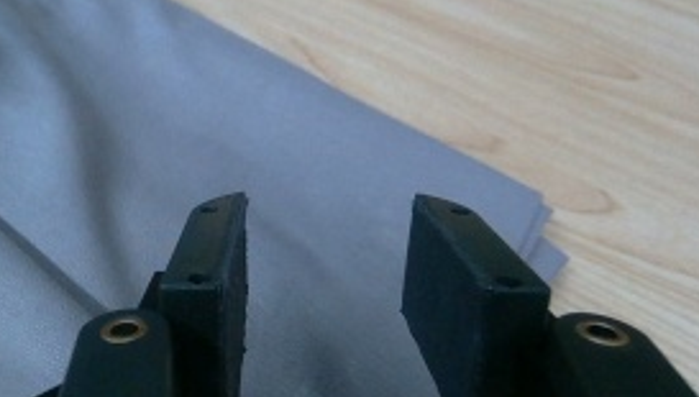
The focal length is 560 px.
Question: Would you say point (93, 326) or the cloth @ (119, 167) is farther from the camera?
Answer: the cloth @ (119, 167)

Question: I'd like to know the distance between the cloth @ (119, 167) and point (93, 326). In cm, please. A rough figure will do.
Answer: 12 centimetres

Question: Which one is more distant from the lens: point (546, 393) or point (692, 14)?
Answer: point (692, 14)

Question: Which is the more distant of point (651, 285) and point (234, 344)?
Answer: point (651, 285)

